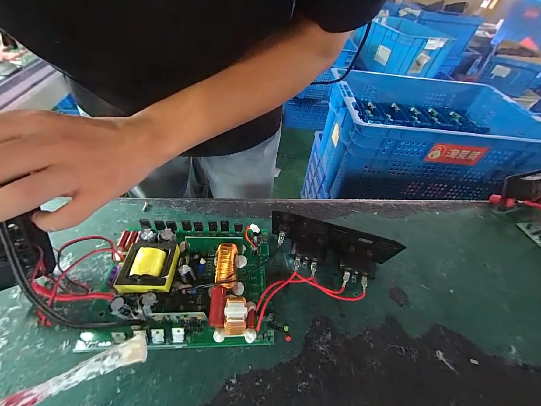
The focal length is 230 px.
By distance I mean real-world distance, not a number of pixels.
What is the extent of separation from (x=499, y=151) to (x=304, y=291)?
30.60 inches

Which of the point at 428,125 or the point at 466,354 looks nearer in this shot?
the point at 466,354

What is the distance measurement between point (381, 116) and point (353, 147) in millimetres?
237

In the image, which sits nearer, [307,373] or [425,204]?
[307,373]

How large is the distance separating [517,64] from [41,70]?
110.42 inches

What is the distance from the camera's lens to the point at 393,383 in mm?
196

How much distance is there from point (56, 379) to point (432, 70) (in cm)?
207.3

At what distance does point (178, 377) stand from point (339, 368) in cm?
13.7

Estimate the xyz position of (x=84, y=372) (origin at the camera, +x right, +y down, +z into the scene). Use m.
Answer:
(-0.132, 0.120, 0.162)

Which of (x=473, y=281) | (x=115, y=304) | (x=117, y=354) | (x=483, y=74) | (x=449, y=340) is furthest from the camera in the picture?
(x=483, y=74)

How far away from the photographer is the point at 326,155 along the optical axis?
0.892 meters

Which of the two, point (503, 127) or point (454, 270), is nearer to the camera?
point (454, 270)

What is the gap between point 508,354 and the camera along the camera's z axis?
0.211 meters

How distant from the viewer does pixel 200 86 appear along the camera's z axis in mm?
232

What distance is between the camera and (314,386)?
0.192 m

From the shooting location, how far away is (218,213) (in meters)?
0.312

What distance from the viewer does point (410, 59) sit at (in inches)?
55.75

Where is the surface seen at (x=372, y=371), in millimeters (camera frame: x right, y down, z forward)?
(89, 148, 201)

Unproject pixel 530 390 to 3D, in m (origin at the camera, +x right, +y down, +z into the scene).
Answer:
(0.221, 0.159, 0.194)

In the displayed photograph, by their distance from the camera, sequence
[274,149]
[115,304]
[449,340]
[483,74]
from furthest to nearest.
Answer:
[483,74] → [274,149] → [449,340] → [115,304]

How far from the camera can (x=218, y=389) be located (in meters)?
0.186

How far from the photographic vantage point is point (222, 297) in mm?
211

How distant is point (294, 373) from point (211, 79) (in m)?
0.289
